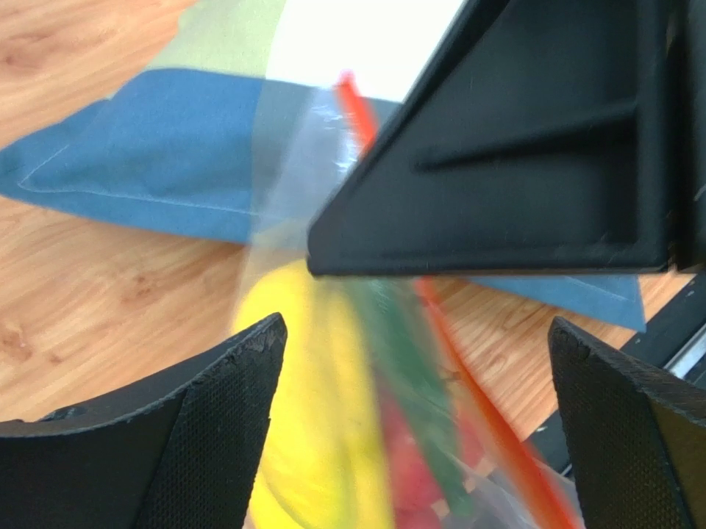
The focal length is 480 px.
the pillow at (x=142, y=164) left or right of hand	left
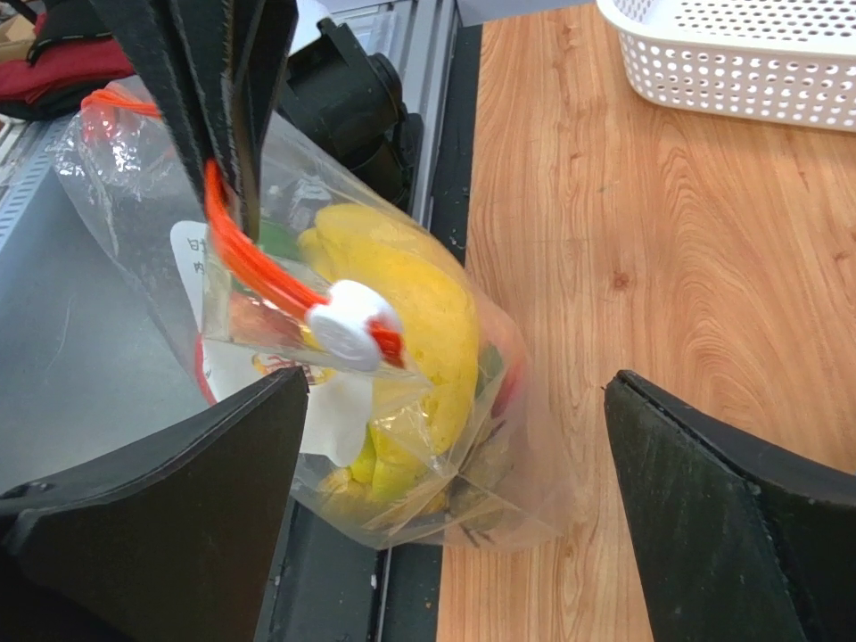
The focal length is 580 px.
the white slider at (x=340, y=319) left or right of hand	left
